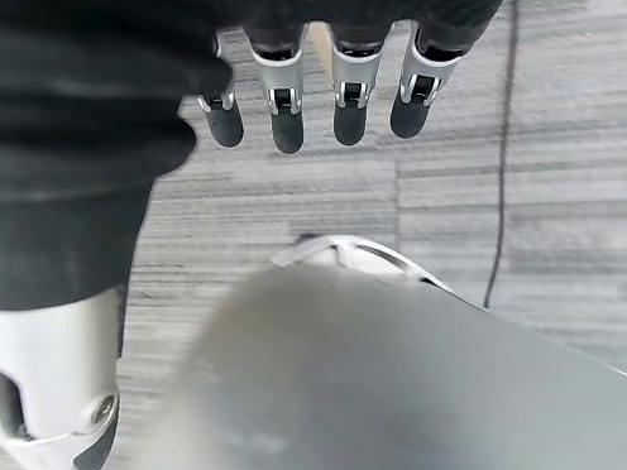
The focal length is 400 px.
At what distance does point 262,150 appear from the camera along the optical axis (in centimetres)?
65.4

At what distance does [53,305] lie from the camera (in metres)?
0.062

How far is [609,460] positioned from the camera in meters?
0.158

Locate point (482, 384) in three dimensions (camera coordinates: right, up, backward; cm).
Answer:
(6.9, -6.2, -17.4)

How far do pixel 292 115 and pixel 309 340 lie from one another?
0.099 meters

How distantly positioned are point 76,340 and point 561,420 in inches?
7.02

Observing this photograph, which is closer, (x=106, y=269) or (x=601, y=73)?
(x=106, y=269)

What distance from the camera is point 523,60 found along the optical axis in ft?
1.909

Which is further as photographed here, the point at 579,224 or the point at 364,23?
the point at 579,224

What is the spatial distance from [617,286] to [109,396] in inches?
25.74

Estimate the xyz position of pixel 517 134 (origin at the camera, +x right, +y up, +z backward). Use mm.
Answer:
(277, 138, -581)

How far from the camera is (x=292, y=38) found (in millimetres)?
110

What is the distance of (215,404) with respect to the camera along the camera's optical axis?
0.160 metres

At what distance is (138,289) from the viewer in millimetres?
693

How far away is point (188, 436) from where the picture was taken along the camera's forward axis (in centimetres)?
15.4

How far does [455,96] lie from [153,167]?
605 mm

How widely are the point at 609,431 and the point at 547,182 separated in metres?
0.477

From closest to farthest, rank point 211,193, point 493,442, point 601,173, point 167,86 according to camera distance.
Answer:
1. point 167,86
2. point 493,442
3. point 601,173
4. point 211,193

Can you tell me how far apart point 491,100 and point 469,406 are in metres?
0.525

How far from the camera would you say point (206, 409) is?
0.520 ft

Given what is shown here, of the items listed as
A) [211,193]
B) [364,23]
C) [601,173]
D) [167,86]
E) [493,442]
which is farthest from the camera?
[211,193]

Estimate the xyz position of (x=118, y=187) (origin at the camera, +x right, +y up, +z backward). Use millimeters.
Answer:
(-31, 7, -60)
